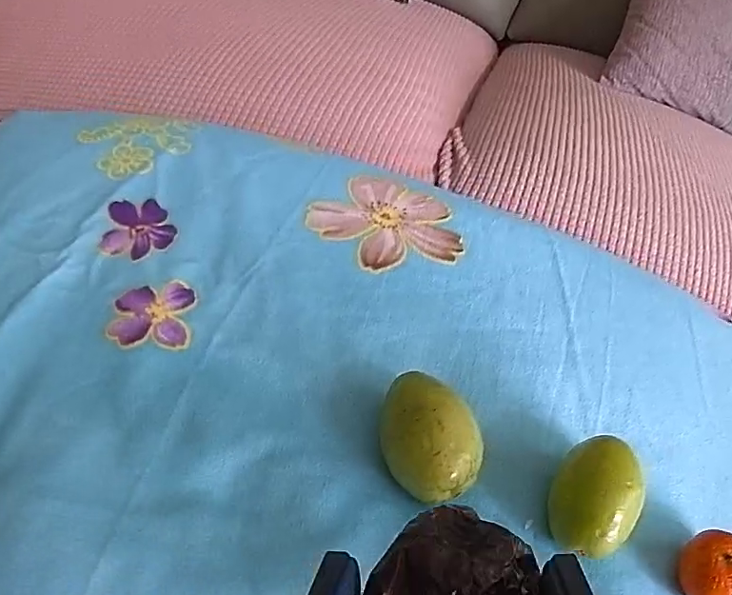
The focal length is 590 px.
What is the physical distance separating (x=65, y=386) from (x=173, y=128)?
0.206 m

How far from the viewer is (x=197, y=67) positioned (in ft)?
1.501

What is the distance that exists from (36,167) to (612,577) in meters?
0.377

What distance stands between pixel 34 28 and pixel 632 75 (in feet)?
2.213

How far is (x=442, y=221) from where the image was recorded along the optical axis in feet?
1.107

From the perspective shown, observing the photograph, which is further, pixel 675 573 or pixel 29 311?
pixel 29 311

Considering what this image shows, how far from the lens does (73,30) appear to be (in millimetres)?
502

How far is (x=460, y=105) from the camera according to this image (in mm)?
587

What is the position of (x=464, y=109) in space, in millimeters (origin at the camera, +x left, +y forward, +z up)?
(-97, 593, 202)

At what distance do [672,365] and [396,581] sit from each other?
0.253 metres

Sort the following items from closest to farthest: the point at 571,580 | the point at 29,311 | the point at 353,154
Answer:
the point at 571,580 → the point at 29,311 → the point at 353,154

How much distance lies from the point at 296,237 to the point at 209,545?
16.8cm

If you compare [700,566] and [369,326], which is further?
[369,326]

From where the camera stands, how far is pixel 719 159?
1.785 ft

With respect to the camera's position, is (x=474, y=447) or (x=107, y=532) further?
(x=474, y=447)

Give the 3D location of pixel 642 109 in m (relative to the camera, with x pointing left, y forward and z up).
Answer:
(-0.306, 0.598, 0.231)

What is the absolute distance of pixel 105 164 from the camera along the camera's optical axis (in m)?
0.321

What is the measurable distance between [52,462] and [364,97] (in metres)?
0.378

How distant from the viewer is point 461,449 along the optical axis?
0.675 feet

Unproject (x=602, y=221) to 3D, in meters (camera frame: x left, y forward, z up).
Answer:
(-0.177, 0.419, 0.063)

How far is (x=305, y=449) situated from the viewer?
220 mm

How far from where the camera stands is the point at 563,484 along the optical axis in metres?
0.207

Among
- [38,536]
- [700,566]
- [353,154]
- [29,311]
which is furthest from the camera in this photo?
[353,154]
